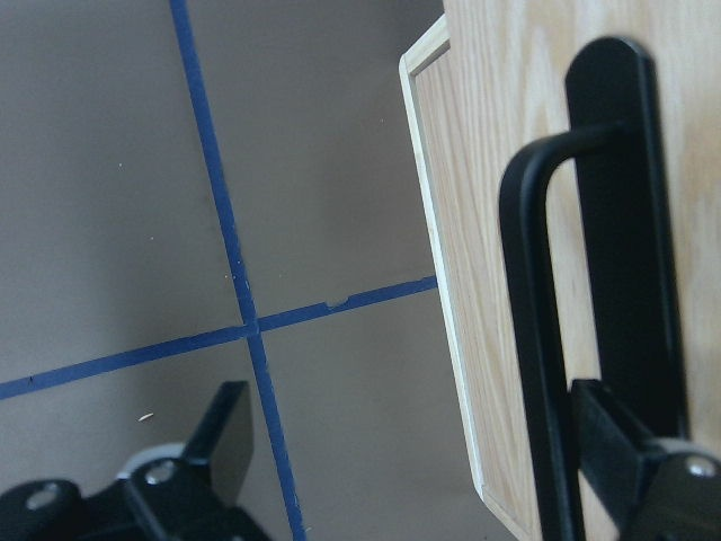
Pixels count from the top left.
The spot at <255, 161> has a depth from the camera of 0.356m.
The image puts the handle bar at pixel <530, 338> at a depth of 0.138m.
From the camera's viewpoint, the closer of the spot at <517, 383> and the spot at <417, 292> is the spot at <517, 383>.
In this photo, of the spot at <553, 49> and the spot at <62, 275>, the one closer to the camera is the spot at <553, 49>.
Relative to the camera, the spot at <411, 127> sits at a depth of 0.378m.
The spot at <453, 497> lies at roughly 0.414m from the camera.
